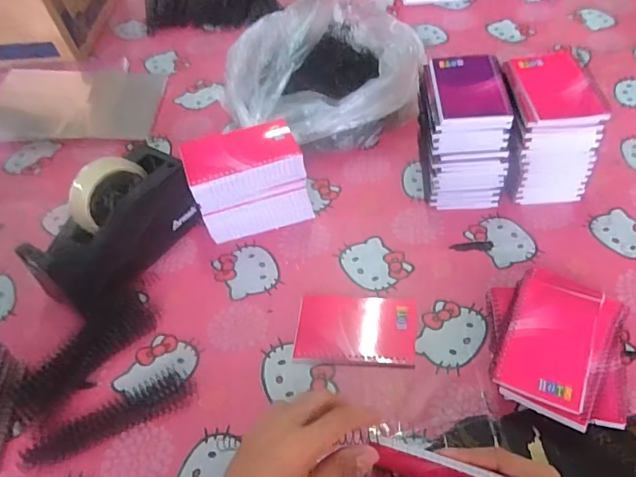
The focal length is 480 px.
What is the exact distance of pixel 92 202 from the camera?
0.572 meters

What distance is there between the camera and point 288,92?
0.716 meters

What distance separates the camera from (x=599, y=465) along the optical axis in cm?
39.8

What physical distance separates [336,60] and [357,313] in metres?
0.398

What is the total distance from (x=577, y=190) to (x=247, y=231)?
0.431 metres

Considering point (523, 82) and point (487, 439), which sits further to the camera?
point (523, 82)

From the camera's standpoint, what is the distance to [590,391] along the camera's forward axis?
41.0 cm

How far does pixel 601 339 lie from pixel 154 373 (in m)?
0.469

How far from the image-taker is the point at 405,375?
484mm

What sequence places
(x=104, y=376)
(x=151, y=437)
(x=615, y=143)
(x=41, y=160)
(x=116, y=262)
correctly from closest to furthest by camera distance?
(x=151, y=437)
(x=104, y=376)
(x=116, y=262)
(x=615, y=143)
(x=41, y=160)

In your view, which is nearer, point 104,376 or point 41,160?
point 104,376

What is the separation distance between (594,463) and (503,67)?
46.9 cm

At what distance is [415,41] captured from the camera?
714mm

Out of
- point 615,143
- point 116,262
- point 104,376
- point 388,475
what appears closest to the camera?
point 388,475

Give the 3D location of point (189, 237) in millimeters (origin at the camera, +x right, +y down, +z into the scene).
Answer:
(-165, 2, 653)

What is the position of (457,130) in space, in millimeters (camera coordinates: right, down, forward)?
(164, -123, 558)

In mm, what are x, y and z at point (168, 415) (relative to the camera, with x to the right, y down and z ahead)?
(-151, 182, 491)

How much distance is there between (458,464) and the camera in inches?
13.60

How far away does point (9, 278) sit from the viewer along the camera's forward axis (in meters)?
0.651

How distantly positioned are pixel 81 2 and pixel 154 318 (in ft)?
2.423

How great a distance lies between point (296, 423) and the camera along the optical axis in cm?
35.1

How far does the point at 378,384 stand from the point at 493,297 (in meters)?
0.161
